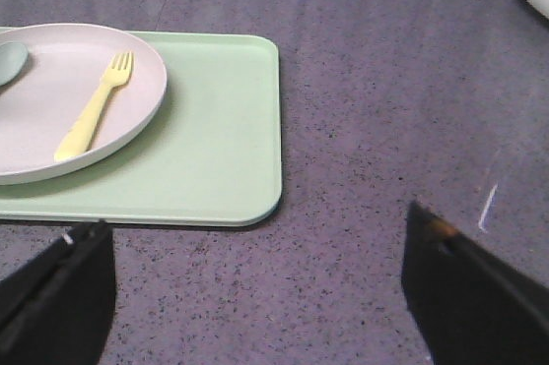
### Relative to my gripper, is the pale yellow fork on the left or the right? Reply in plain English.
In the photo, the pale yellow fork is found to the left of the gripper.

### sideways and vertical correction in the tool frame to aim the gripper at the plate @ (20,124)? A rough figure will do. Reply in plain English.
In the end effector's frame, pointing the fingers straight at the plate @ (20,124) calls for a shift of 203 millimeters to the left and 82 millimeters down.

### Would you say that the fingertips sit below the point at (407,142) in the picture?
Yes.

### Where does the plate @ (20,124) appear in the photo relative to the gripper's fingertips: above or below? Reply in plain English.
In the photo, the plate @ (20,124) is above the gripper's fingertips.

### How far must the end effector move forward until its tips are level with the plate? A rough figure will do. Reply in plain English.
Projected onto the approach axis, the distance from the fingertips to the plate comes to 299 millimeters.

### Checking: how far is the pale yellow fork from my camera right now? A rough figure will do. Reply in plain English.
The distance between the lens and the pale yellow fork is 399 millimeters.

